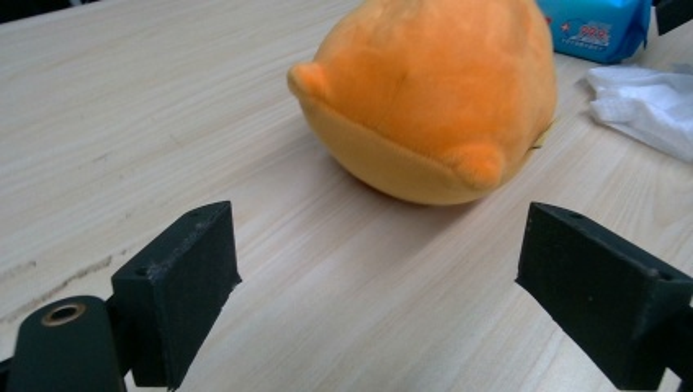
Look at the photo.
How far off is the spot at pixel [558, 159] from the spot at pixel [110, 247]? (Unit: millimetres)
Approx. 283 millimetres.
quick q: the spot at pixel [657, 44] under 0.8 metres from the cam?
Yes.
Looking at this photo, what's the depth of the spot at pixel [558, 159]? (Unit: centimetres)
Approx. 24.3 centimetres.
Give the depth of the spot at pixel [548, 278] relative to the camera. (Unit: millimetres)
Approx. 88 millimetres.
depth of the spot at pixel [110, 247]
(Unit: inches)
Approx. 7.5 inches.
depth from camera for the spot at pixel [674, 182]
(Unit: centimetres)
Approx. 23.1 centimetres.
